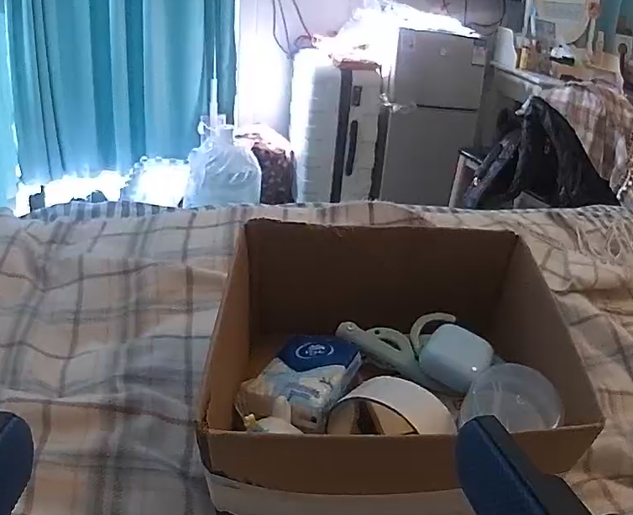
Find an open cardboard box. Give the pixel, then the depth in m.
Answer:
(263, 284), 0.404 m

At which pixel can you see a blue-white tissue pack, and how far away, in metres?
(306, 368), 0.334 metres

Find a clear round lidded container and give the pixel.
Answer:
(510, 397)

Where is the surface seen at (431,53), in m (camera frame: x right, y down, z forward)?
(0.452, -0.768, 1.828)

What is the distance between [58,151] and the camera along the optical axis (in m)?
2.106

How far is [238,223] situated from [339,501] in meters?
0.353

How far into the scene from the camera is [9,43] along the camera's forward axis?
1.737 metres

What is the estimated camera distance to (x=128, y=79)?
2.040 metres

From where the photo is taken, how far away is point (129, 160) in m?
2.216

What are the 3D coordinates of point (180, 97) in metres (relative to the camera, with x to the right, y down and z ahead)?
(-0.589, -0.715, 2.156)

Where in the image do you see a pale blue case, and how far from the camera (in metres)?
(456,356), 0.336 metres

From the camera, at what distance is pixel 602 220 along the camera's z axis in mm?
654

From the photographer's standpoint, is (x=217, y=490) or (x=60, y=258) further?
(x=60, y=258)

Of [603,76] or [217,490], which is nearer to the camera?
[217,490]

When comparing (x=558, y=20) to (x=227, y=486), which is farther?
(x=558, y=20)

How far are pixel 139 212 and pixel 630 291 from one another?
1.953ft

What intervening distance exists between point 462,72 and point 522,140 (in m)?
0.672

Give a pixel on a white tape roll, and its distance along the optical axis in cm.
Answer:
(396, 407), 27.9 cm

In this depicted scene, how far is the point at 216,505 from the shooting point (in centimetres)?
27.8

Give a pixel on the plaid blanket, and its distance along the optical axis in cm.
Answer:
[94,333], 41.7 cm

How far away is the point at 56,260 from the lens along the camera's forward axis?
483 millimetres

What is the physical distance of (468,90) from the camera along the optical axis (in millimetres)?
1937

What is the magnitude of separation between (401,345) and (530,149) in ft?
3.916
